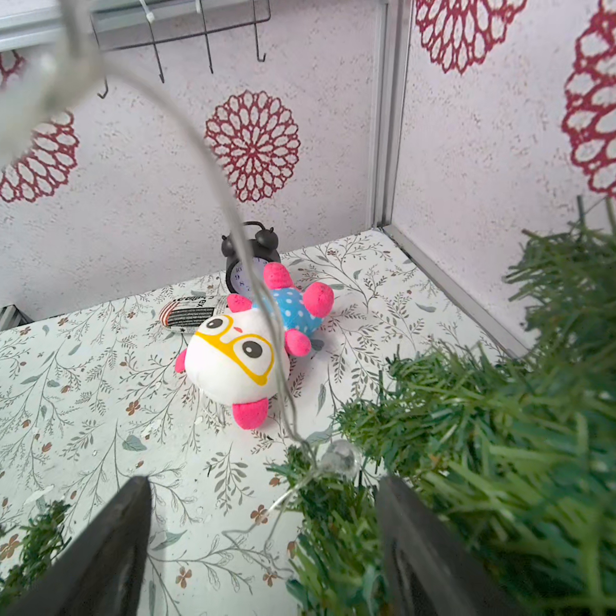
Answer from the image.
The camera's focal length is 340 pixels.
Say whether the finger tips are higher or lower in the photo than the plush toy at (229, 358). lower
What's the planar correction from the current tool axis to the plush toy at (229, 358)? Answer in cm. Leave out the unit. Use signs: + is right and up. -4.1, -13.0
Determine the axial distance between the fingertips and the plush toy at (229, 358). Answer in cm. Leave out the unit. 24.6
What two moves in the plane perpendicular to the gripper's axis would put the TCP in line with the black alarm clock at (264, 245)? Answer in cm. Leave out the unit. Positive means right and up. -0.5, -7.2
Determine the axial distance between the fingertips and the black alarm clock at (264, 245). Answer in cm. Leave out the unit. 43.4
